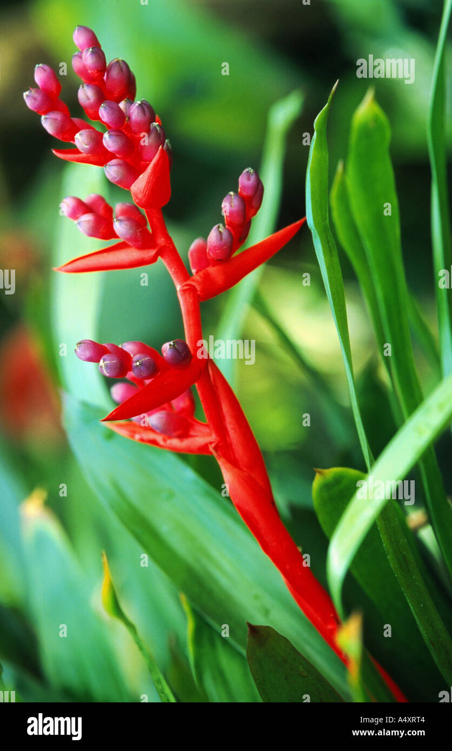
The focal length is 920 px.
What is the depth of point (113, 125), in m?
0.338
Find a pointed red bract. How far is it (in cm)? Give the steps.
Location: (240, 263)
Endpoints: (198, 290), (305, 220)
Span in pixels = √((305 − 198)² + (290 − 220)²) = 128 px
Real span ≈ 4.9 cm
Depth = focal length × real span ÷ span in pixels = 920 × 4.9 ÷ 128 = 35.2 cm
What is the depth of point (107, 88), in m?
0.348
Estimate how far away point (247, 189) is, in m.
0.344
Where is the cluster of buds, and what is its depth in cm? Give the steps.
Location: (101, 107)
Endpoints: (47, 65), (145, 169)
Span in pixels = √((145 − 47)² + (169 − 65)²) = 143 px
Real span ≈ 5.3 cm
Depth = focal length × real span ÷ span in pixels = 920 × 5.3 ÷ 143 = 34.1 cm
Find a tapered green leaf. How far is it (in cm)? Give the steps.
Location: (391, 283)
Endpoints: (365, 99), (451, 568)
Span in pixels = √((451 − 365)² + (568 − 99)²) = 477 px
Real span ≈ 20.3 cm
Depth = focal length × real span ÷ span in pixels = 920 × 20.3 ÷ 477 = 39.2 cm
